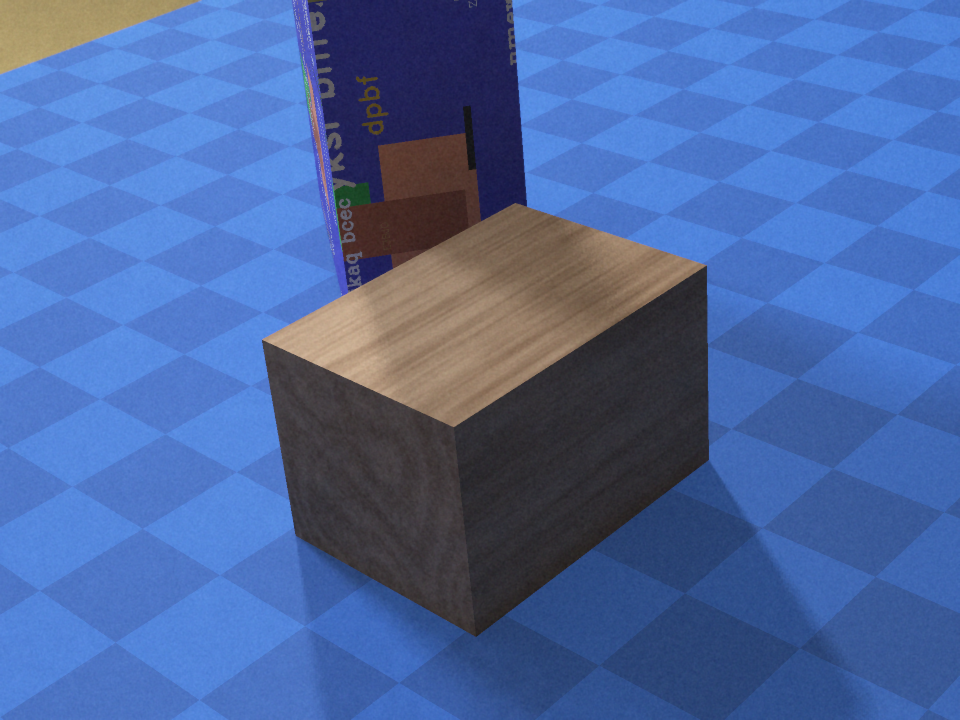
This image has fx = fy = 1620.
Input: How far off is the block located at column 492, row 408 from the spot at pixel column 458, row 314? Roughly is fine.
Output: Approx. 29 millimeters
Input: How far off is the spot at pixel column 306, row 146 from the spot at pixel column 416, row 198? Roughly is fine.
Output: Approx. 134 millimeters
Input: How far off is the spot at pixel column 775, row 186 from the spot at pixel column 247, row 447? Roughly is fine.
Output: Approx. 155 millimeters
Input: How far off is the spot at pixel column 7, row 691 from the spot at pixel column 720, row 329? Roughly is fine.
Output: Approx. 161 millimeters
